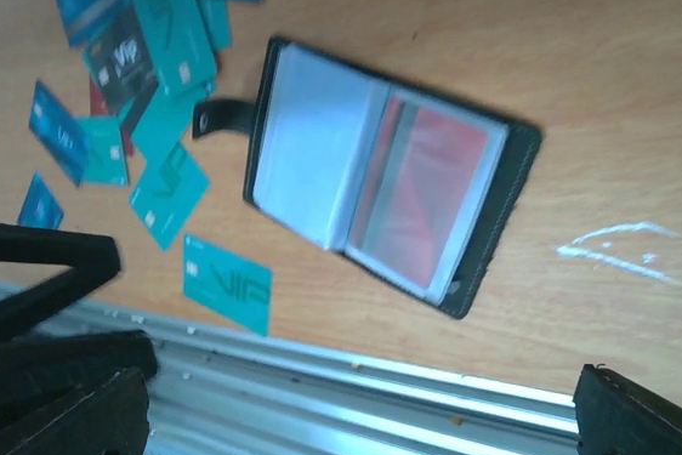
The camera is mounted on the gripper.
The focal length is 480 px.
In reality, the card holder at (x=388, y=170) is 3.9 inches wide.
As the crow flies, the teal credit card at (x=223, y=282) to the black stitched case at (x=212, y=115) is 5.0 inches.
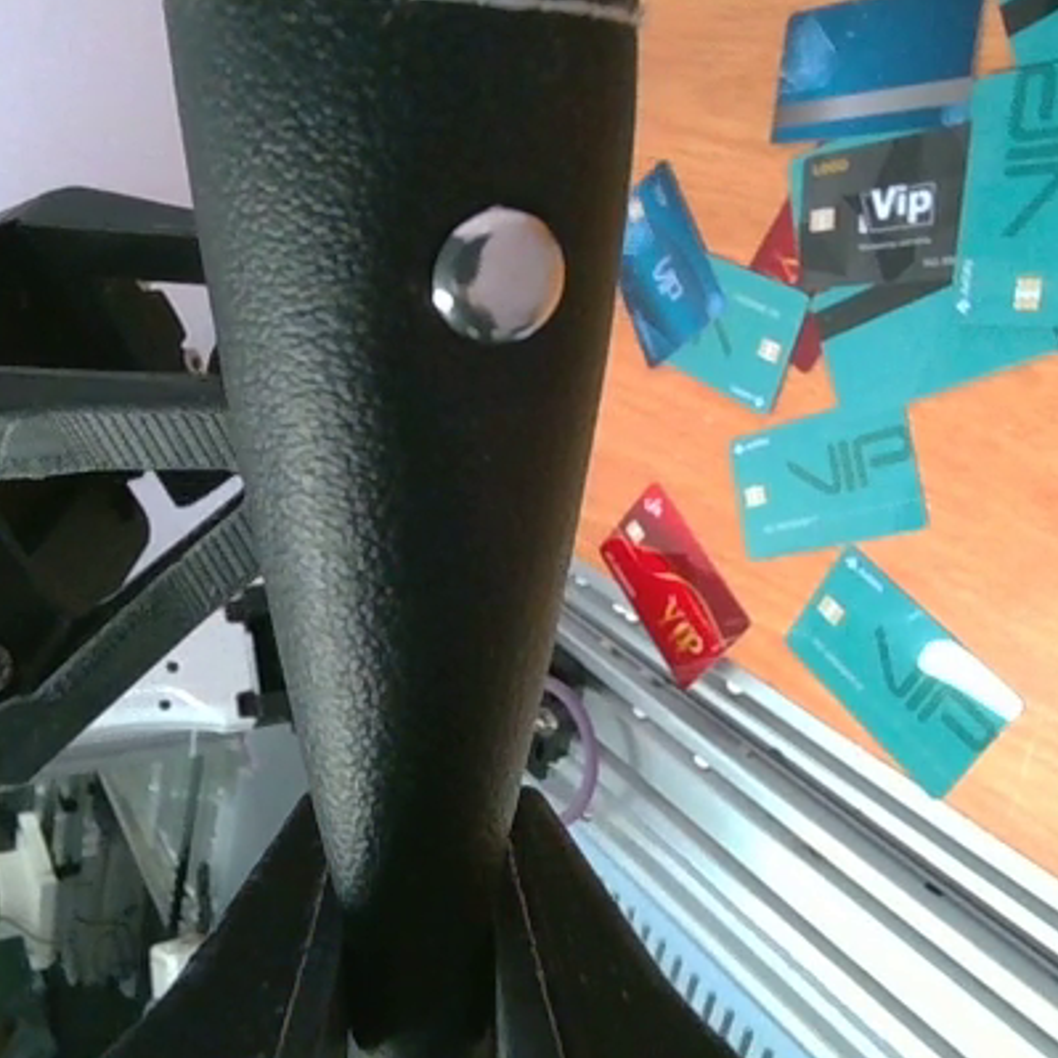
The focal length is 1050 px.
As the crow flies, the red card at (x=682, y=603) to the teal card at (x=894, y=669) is 4.2 inches.
